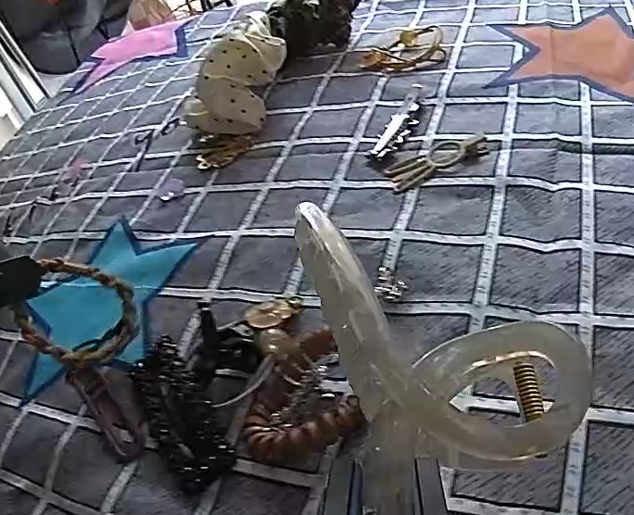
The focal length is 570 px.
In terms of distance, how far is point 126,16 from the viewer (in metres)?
1.785

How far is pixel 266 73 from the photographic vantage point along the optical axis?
14.40 inches

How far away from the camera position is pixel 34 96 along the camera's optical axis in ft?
4.228

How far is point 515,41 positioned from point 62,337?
34.8 centimetres

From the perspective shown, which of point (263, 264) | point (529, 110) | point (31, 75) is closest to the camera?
point (263, 264)

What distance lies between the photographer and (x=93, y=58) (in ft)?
2.132

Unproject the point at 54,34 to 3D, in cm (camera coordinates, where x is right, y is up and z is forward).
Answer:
(-88.9, 76.8, 167.4)

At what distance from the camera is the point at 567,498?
158 millimetres

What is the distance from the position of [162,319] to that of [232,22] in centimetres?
40.1

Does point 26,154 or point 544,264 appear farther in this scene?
point 26,154

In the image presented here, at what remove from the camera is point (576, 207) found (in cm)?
24.0

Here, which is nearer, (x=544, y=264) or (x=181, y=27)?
(x=544, y=264)

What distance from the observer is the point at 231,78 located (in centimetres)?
35.8

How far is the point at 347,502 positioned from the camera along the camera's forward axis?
0.314 ft

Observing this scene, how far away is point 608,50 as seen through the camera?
0.330 meters

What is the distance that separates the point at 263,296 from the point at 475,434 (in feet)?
0.540

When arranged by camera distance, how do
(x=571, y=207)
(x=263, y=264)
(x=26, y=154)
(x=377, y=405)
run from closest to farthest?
(x=377, y=405), (x=571, y=207), (x=263, y=264), (x=26, y=154)

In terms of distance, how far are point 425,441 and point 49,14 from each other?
193.3 centimetres

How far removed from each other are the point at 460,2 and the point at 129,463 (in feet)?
1.381

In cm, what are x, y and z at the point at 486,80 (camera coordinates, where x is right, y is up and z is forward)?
(10.2, 11.3, 33.4)

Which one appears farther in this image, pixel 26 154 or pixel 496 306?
pixel 26 154

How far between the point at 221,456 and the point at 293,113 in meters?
0.240

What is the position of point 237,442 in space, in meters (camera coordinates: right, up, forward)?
(-0.032, -0.071, 0.212)
